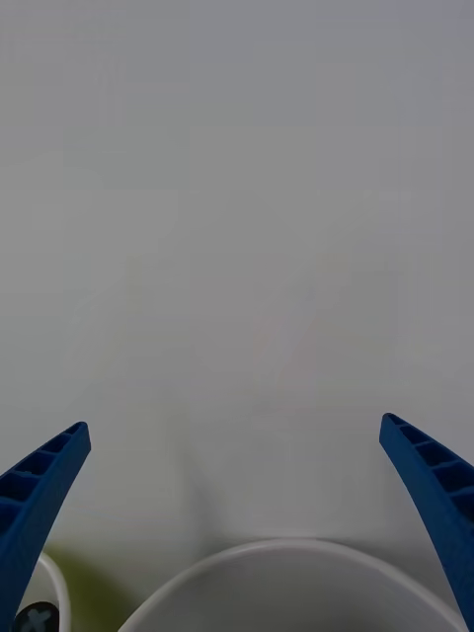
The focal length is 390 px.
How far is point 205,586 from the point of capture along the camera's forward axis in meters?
0.231

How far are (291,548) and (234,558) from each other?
3.6cm

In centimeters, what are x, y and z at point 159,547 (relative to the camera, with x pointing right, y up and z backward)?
(-5.0, -15.3, -25.5)

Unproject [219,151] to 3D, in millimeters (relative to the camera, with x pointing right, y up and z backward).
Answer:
(-10, 103, -240)

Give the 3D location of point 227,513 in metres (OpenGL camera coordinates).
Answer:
(-0.005, -0.124, -0.243)

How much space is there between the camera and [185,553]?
250 millimetres

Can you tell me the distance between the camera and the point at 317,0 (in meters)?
0.222

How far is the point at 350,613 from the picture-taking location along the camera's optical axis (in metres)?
0.227

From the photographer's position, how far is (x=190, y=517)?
24.9 centimetres

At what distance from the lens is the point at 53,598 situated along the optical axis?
258mm

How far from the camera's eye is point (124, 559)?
26.1 cm

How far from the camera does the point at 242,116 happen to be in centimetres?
23.6

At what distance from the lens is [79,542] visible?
26.9 centimetres

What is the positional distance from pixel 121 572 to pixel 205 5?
0.372 metres
